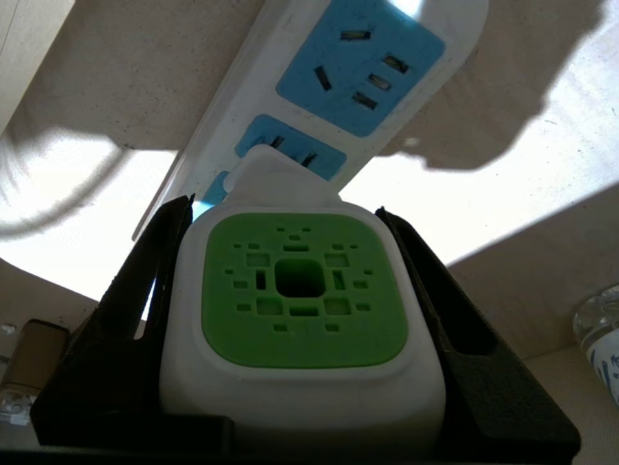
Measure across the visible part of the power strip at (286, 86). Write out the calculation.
Real size: about 6.1 cm
Edges: (242, 44), (366, 163)
Size in pixels = sqrt((366 - 242)^2 + (163 - 44)^2) = 172 px
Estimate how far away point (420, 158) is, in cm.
18.3
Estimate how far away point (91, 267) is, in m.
0.243
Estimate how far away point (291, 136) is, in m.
0.148
